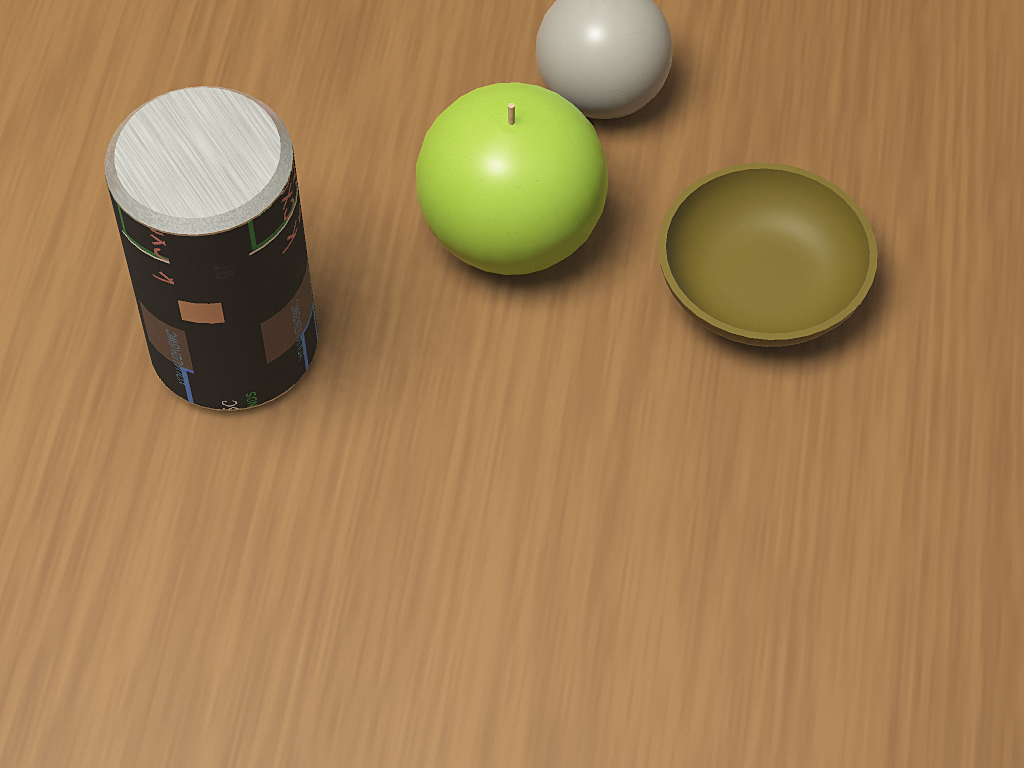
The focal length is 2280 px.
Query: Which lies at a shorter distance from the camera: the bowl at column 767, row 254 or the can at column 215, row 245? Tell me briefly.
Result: The can.
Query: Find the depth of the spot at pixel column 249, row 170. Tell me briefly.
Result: About 0.792 m.
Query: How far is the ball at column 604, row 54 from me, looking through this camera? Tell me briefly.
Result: 0.916 m or so.
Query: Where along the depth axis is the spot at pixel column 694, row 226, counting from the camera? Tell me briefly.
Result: 0.916 m or so.
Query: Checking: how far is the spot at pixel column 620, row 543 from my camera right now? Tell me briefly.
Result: Maybe 0.851 m.
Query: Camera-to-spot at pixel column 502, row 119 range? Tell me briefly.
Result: Close to 0.871 m.
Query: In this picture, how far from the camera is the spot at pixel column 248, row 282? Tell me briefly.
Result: Maybe 0.813 m.
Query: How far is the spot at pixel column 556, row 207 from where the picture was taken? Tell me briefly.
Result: 0.869 m.
